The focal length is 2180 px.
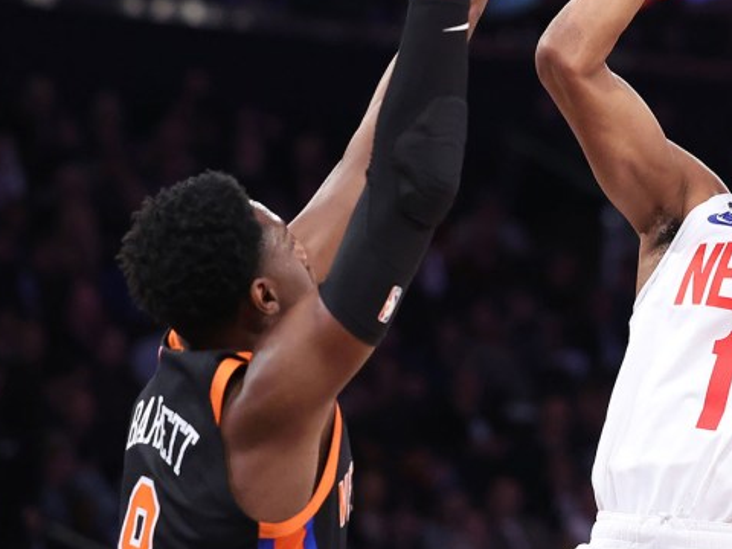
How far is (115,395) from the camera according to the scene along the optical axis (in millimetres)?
11787

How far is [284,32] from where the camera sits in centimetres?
1627

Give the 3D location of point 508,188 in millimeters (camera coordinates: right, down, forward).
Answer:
(1059, -640, 16187)

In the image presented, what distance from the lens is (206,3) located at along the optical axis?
52.7 ft

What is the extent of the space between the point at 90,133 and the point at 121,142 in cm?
97

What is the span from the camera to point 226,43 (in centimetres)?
1610

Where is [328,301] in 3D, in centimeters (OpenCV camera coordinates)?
(-6, 4, 326)

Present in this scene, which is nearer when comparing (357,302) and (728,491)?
(357,302)

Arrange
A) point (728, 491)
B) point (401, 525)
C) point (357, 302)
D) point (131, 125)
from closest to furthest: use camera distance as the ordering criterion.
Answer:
point (357, 302) → point (728, 491) → point (401, 525) → point (131, 125)

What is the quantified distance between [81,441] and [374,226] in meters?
8.32

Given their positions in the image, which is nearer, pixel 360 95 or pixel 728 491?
pixel 728 491

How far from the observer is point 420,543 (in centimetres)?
1186

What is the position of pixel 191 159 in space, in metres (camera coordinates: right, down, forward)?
(-1.11, -0.73, 13.98)

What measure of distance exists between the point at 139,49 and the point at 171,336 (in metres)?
12.2

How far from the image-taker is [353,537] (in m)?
11.8

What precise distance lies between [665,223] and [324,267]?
92 cm

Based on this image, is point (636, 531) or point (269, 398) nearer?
point (269, 398)

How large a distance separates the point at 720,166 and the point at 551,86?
38.2 feet

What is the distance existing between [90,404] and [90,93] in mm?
4636

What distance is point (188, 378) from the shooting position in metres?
3.57

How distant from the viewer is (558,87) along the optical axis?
472 cm

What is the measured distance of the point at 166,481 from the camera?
11.7 feet

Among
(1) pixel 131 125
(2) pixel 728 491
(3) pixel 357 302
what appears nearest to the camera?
(3) pixel 357 302
